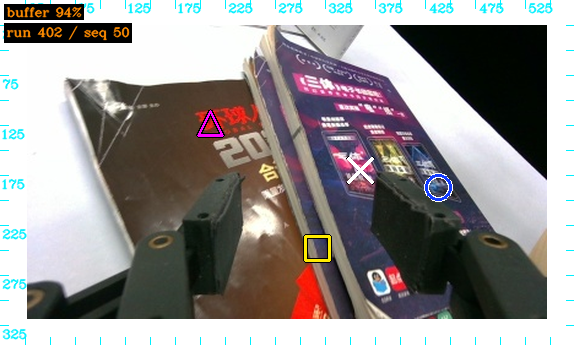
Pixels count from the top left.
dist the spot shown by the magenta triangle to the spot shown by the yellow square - 112 millimetres
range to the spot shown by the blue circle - 240 millimetres
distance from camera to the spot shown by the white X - 204 millimetres
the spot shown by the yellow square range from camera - 157 millimetres
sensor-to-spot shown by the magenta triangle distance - 189 millimetres
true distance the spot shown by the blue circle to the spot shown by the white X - 90 millimetres
